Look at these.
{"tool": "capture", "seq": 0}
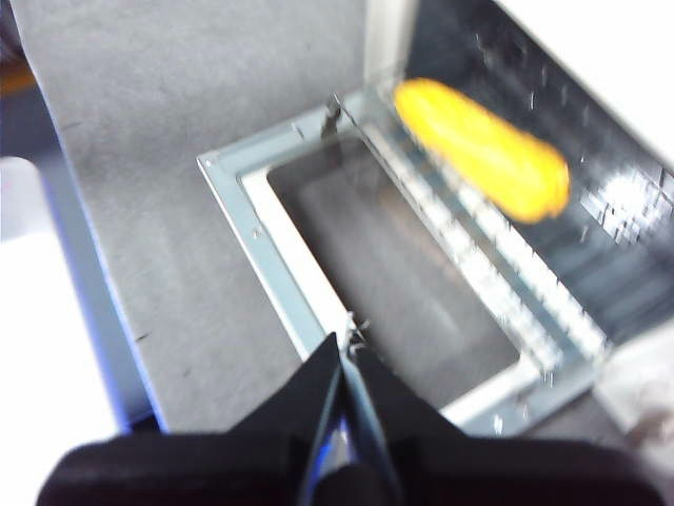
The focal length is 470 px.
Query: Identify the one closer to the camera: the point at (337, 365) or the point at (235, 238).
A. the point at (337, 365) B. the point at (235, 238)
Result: A.
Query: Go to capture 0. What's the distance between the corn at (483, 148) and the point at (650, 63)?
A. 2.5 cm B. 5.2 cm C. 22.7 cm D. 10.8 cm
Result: D.
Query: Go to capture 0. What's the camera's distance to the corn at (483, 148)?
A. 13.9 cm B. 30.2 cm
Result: B.
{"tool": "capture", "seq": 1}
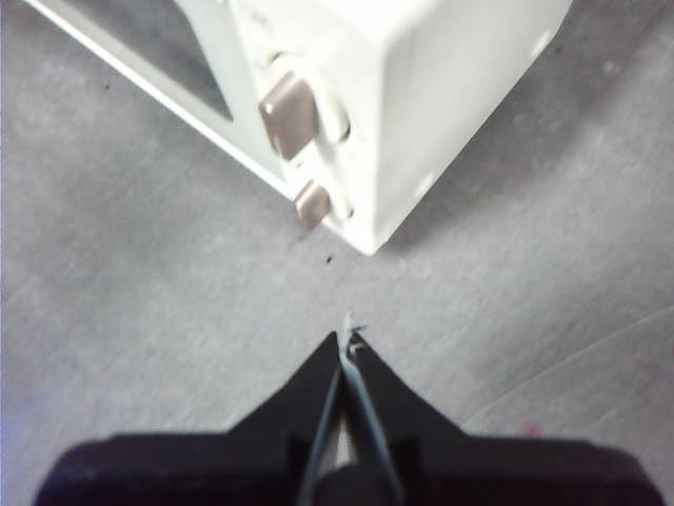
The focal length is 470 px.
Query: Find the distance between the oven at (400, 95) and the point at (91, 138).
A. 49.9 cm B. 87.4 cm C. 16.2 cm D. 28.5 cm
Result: D.
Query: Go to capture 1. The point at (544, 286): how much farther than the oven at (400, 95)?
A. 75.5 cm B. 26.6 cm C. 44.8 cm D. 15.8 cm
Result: D.
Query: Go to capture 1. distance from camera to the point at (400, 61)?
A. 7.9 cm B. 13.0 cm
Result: B.
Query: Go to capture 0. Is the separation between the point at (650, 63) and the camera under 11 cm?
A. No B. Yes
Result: A.
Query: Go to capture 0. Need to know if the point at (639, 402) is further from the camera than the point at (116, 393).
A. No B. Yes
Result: A.
